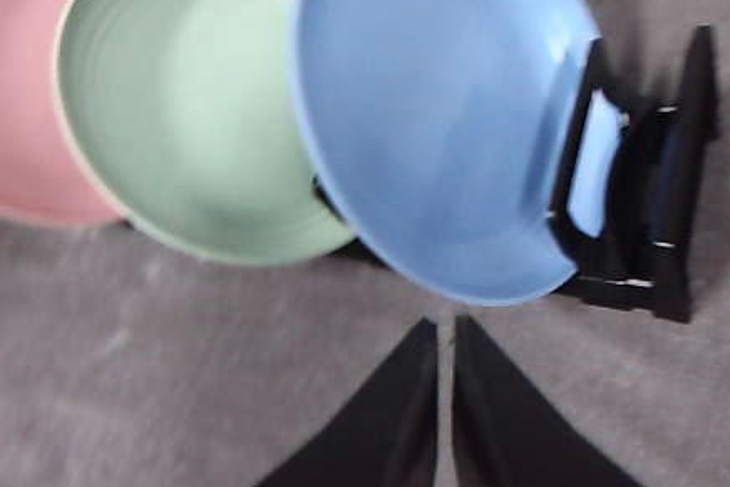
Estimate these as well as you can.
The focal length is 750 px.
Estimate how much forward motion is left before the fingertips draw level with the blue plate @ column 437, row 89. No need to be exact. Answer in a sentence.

To be level with the blue plate @ column 437, row 89, the gripper must still advance 25 centimeters.

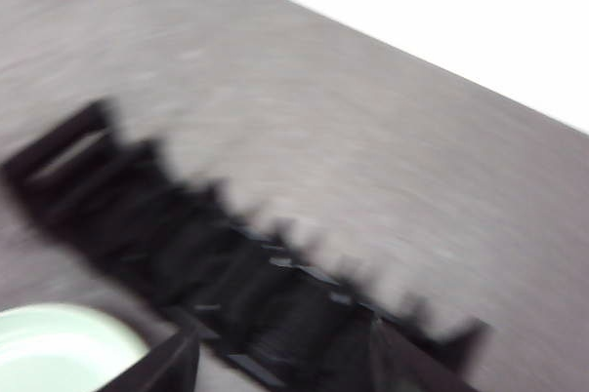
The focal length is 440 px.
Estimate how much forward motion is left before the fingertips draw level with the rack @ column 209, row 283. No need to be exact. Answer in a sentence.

To be level with the rack @ column 209, row 283, the gripper must still advance 23 centimeters.

